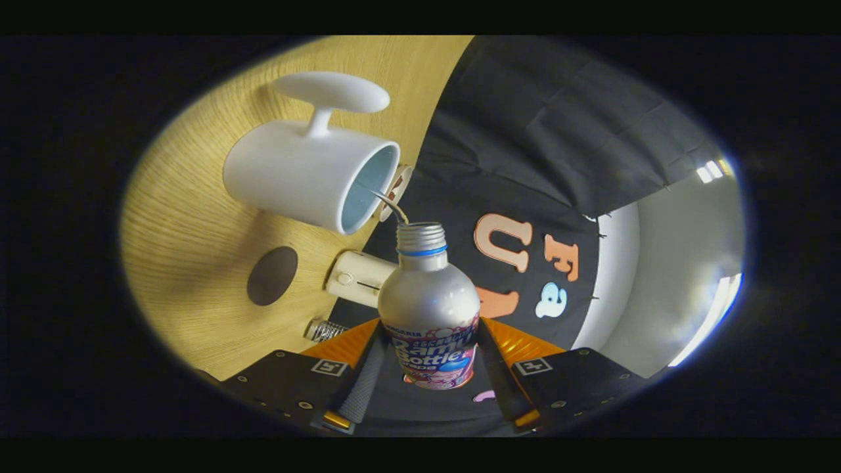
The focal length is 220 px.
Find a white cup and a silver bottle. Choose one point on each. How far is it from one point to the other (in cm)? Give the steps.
White cup: pixel (302, 166), depth ≈ 8.9 cm
Silver bottle: pixel (428, 304), depth ≈ 10.8 cm
Offset in the image plane ≈ 10.3 cm
Depth offset = 10.8 - 8.9 = 1.9 cm
Straight-line distance = sqrt(offset in the image plane^2 + depth offset^2) = sqrt(10.3^2 + 1.9^2) = 10.5 cm
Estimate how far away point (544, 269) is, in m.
0.901
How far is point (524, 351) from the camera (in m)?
0.091
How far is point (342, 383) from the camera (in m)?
0.063
